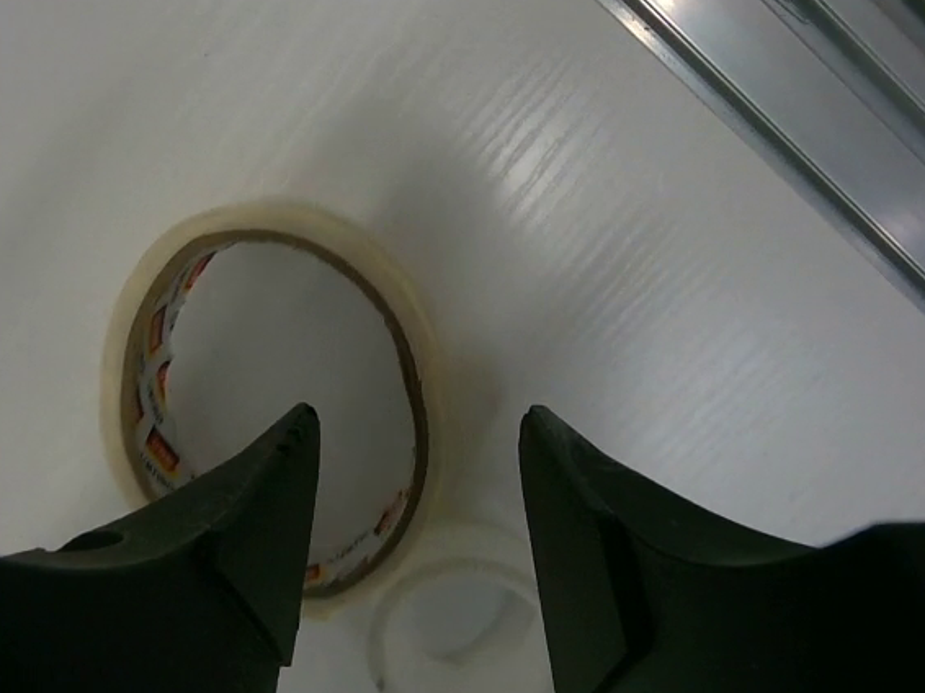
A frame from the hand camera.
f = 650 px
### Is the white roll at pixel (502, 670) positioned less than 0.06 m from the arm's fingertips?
no

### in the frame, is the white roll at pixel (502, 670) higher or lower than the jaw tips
lower

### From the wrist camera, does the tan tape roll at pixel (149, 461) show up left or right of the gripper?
left

